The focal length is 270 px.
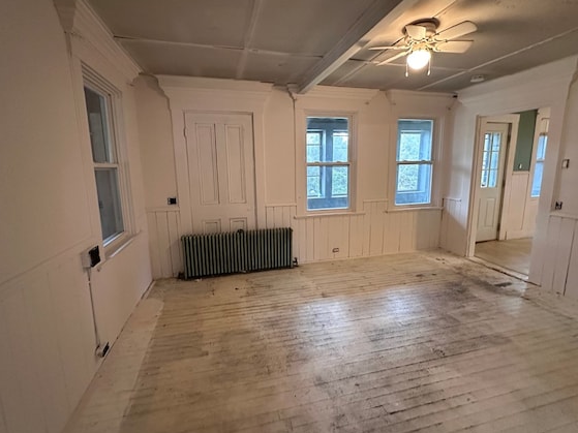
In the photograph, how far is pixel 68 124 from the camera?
1624 mm

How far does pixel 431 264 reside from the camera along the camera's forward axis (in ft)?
13.2

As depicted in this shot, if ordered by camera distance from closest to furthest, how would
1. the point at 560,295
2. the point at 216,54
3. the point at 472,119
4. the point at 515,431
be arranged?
the point at 515,431
the point at 216,54
the point at 560,295
the point at 472,119

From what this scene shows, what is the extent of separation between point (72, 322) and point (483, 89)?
514 centimetres

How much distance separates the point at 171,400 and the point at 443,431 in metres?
1.61

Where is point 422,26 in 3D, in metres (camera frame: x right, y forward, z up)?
(0.99, 1.96, 1.43)

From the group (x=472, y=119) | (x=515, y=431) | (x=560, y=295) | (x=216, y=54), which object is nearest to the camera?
(x=515, y=431)

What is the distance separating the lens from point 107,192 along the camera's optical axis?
8.26 feet

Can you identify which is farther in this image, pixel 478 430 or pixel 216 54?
pixel 216 54

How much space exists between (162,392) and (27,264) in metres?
1.15

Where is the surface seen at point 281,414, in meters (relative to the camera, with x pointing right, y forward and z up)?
(-0.05, 1.63, -1.18)

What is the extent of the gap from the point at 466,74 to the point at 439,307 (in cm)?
280

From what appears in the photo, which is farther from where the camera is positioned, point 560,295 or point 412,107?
point 412,107

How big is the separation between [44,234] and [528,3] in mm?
3315

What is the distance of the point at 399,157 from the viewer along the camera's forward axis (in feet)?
14.0

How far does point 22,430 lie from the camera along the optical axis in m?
1.19

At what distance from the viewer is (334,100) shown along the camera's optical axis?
12.3 feet

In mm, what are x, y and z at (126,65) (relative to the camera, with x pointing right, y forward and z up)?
(-1626, 2530, 1513)

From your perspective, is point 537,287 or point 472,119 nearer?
point 537,287

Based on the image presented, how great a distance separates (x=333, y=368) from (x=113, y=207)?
252cm

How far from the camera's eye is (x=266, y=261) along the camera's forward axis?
3757 millimetres

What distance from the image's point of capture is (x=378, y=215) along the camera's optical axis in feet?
14.0

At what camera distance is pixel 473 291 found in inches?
124
